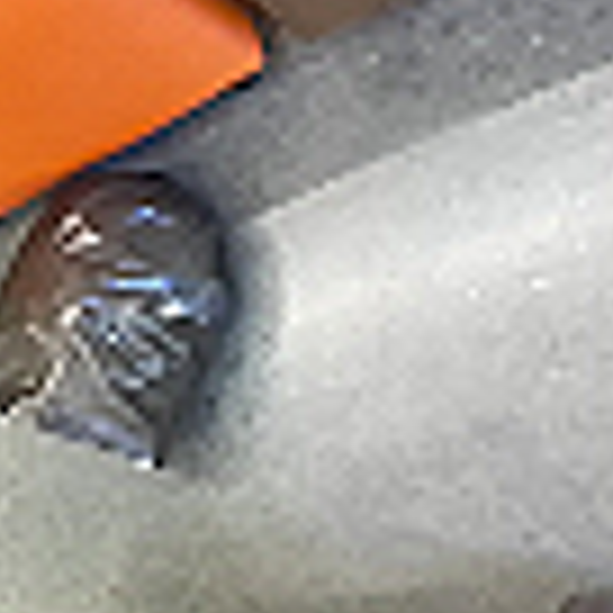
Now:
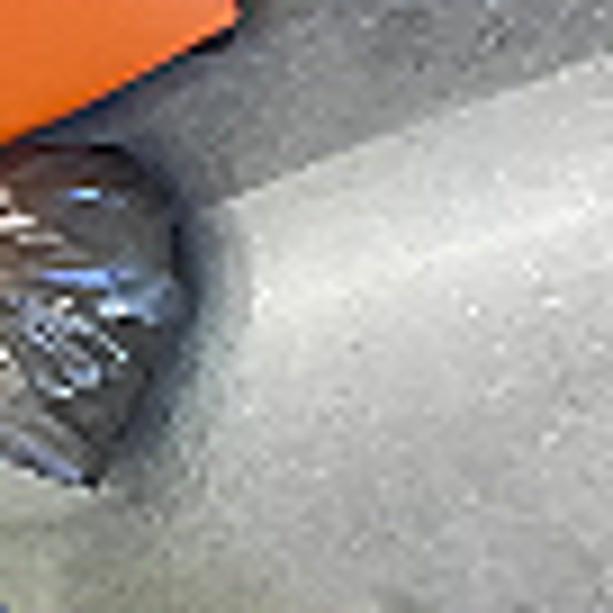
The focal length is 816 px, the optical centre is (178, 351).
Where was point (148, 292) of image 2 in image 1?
[198, 296]
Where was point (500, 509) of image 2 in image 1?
[505, 456]
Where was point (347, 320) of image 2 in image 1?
[367, 310]
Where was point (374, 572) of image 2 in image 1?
[404, 519]
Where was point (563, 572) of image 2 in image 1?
[561, 503]
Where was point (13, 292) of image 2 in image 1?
[91, 298]
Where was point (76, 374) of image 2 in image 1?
[145, 367]
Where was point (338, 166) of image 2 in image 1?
[352, 183]
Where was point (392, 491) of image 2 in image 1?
[416, 450]
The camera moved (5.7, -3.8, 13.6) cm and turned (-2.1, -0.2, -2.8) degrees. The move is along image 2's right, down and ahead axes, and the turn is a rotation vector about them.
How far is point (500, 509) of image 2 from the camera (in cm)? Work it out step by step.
Match in image 1: (505, 456)
Lens distortion: small
With the camera's turn undone = (505, 456) rotated by (2.1, 0.2, 2.8) degrees = (502, 442)
Parallax in y = 442 - 509 = -67 px
Pixels from centre = 442 - 351 = 91 px
Depth = (focal length * move down - pixels from centre * move ahead) / parallax = (816 * (-3.8) - 91 * 13.6) / (-67) = (-3100.8 - 1237.6) / (-67) = -4338.4 / (-67) = 64.8 cm
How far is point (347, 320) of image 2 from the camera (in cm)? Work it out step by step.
Match in image 1: (367, 310)
Lens distortion: small
With the camera's turn undone = (367, 310) rotated by (2.1, 0.2, 2.8) degrees = (373, 289)
Parallax in y = 289 - 320 = -31 px
Pixels from centre = 289 - 351 = -62 px
Depth = (focal length * move down - pixels from centre * move ahead) / parallax = (816 * (-3.8) - (-62) * 13.6) / (-31) = (-3100.8 - (-843.2)) / (-31) = -2257.6 / (-31) = 72.8 cm
